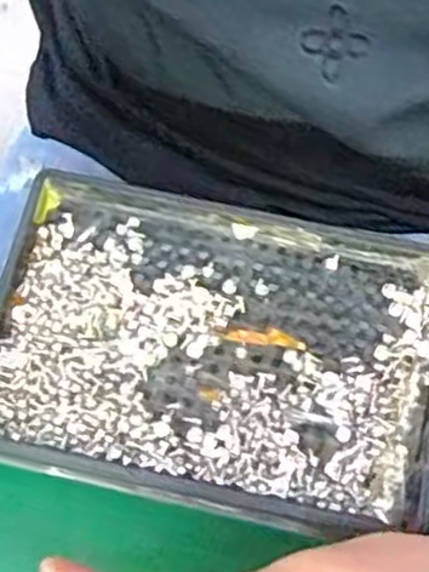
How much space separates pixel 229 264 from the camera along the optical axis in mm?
246

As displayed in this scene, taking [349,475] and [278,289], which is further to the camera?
[278,289]

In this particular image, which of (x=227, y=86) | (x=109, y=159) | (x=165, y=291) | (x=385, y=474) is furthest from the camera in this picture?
(x=109, y=159)

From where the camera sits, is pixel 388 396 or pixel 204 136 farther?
pixel 204 136

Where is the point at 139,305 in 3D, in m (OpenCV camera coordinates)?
(-0.023, 0.007, 0.240)

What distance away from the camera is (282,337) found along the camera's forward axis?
0.236 m

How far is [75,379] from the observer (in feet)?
0.753

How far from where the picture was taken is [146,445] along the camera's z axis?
0.729ft

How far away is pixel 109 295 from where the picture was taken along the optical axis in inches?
9.47

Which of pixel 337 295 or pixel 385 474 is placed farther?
pixel 337 295

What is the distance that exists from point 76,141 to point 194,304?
0.679 ft

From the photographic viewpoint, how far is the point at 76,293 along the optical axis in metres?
0.240

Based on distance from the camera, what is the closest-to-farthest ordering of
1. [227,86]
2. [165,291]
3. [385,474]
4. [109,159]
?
[385,474], [165,291], [227,86], [109,159]

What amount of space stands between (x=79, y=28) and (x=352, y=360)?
259mm

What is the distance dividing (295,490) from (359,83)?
0.531 ft

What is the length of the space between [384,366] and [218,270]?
60mm

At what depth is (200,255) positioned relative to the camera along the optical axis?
9.78 inches

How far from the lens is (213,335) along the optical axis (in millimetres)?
235

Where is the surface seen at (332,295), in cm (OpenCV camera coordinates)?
(3.8, 0.3, 24.2)

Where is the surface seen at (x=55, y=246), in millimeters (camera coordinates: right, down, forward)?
(-51, -12, 247)

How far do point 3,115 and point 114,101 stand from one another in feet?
3.112

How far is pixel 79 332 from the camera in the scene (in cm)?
23.4

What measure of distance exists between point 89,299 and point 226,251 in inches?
1.82
